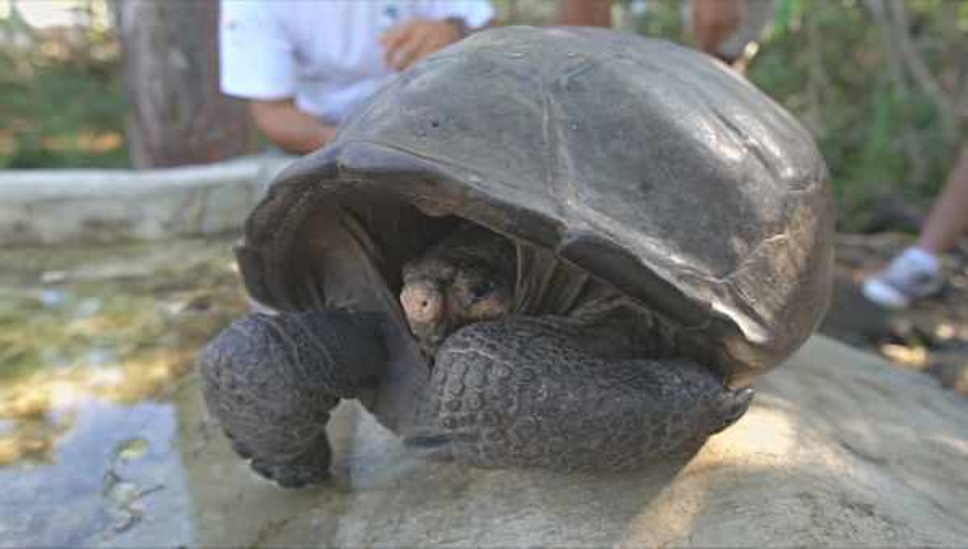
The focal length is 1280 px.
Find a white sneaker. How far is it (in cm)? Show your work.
Position in the image: (905, 280)
Edges: (865, 296), (939, 265)
Span in pixels = √((939 − 865)² + (296 − 265)²) = 80 px
Physical span ≈ 20.0 cm
Depth = focal length × physical span ÷ span in pixels = 1280 × 20.0 ÷ 80 = 320.0 cm
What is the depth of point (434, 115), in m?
1.538
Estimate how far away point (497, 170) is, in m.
1.473
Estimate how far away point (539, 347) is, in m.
1.479
